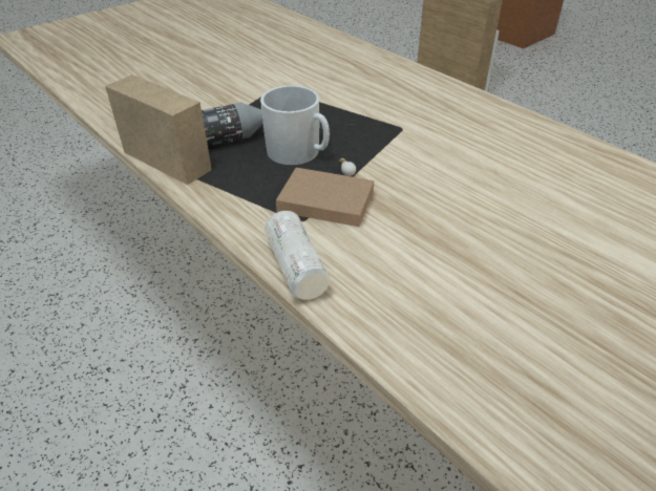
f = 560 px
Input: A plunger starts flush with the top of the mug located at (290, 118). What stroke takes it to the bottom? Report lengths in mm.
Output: 96 millimeters.
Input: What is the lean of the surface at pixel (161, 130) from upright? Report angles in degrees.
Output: 0°.
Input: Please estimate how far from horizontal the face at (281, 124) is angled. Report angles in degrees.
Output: 89°.
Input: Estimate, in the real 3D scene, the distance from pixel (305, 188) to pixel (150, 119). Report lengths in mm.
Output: 268 millimeters.
